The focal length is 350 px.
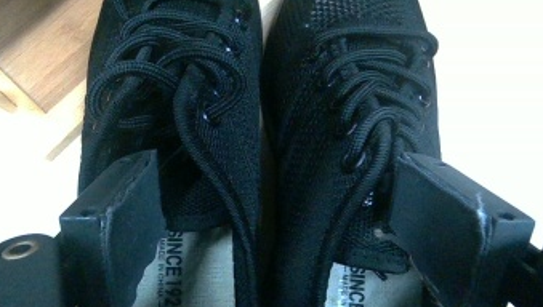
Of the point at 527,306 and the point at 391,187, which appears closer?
the point at 527,306

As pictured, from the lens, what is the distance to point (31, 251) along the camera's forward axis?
0.194ft

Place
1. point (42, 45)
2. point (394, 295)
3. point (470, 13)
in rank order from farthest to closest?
point (470, 13) > point (42, 45) > point (394, 295)

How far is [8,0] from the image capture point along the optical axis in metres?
0.228

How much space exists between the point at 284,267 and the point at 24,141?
0.604ft

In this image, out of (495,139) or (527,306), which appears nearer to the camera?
(527,306)

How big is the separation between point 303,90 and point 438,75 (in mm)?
129

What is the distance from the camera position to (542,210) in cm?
22.8

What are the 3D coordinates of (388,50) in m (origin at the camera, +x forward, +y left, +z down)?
(0.162, -0.052, -0.046)

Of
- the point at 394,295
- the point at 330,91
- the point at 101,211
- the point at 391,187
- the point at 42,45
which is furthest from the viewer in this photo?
the point at 42,45

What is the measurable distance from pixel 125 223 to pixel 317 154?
8.5 cm

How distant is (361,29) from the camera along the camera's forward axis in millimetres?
161

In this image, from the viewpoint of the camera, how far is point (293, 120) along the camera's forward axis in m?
0.163

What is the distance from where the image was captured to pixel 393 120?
108 millimetres

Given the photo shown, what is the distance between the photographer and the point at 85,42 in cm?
22.5

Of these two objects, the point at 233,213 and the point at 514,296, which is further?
the point at 233,213

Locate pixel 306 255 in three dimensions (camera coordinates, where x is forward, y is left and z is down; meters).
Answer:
(0.126, -0.012, 0.037)

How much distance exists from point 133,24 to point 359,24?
10.1cm

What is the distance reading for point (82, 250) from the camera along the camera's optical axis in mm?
64

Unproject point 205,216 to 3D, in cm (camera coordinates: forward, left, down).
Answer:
(13.4, 2.6, 2.5)

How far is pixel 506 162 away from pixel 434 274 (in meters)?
0.189

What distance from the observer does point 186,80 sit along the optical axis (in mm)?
115
